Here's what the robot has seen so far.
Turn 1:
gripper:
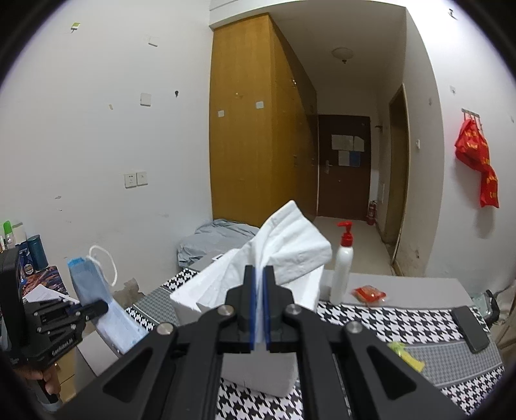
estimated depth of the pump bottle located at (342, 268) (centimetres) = 40
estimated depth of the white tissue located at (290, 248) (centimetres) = 15
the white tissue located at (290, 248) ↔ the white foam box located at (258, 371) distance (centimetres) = 19
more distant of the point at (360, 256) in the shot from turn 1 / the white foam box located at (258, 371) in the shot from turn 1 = point at (360, 256) in the shot from turn 1
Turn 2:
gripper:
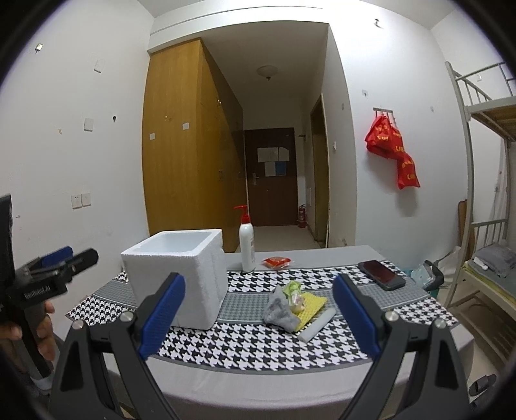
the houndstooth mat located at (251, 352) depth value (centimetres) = 28
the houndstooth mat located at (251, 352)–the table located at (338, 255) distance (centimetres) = 49
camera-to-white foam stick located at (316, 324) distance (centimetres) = 32
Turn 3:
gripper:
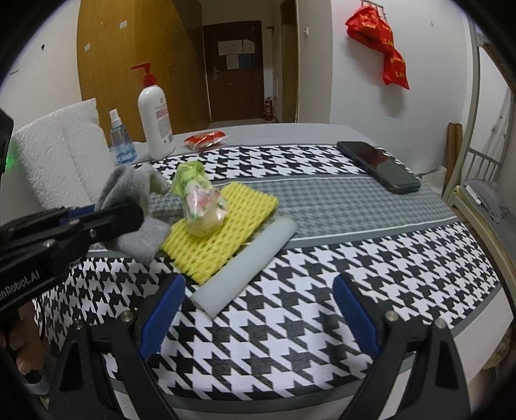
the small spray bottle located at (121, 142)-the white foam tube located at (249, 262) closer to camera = white foam tube
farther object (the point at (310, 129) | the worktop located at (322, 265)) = point at (310, 129)
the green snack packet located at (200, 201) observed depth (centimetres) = 16
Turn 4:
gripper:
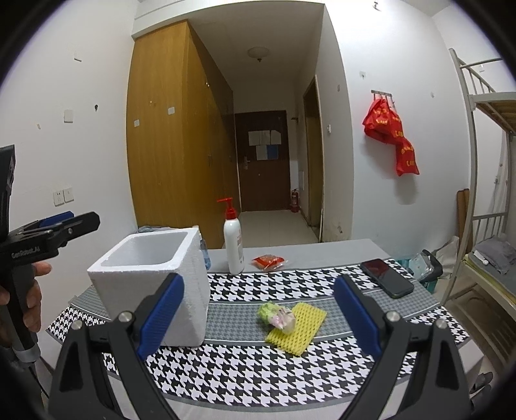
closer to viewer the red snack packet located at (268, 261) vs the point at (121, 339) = point at (121, 339)
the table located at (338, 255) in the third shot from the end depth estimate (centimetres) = 65
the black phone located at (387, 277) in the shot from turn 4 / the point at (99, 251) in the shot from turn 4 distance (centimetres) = 165
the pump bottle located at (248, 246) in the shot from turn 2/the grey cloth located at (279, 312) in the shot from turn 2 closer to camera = grey cloth
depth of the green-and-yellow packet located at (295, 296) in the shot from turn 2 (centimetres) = 37
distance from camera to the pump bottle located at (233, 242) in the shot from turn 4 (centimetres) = 49
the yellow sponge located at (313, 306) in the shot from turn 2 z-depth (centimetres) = 38
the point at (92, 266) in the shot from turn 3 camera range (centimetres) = 15
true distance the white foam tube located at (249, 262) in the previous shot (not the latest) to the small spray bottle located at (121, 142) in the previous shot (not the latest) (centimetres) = 40
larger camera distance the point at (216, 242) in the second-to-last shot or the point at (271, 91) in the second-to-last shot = point at (271, 91) in the second-to-last shot
